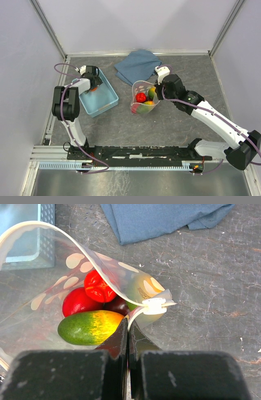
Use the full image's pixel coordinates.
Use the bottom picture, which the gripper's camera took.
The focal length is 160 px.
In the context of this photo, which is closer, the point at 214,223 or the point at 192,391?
the point at 192,391

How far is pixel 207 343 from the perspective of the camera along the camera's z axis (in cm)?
35.5

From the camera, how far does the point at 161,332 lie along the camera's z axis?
359mm

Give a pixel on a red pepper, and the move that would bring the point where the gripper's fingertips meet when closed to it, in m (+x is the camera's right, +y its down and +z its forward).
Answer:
(98, 285), offset (-0.053, -0.046, 0.121)

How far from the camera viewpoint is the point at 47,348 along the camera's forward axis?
0.356 metres

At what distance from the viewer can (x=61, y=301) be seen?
0.366 meters

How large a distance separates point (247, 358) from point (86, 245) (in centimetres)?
45.3

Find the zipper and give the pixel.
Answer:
(153,306)

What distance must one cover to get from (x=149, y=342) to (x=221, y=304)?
0.341 metres

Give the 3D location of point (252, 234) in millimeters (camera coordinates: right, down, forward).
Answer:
(298, -168, 386)

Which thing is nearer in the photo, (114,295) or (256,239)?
(114,295)

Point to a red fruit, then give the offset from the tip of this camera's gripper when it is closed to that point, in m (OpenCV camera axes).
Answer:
(77, 302), offset (-0.095, -0.017, 0.137)

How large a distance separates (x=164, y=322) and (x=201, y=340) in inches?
3.56

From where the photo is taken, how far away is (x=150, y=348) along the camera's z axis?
8.1 centimetres

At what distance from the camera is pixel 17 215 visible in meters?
0.394

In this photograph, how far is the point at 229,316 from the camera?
1.188 feet

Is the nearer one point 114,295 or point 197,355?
point 197,355

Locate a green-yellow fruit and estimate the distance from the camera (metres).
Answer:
(89, 326), 0.241 metres

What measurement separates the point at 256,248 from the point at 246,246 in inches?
1.01

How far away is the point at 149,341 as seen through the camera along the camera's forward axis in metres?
0.093

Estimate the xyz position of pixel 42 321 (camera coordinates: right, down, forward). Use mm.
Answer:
(-202, 44, 364)
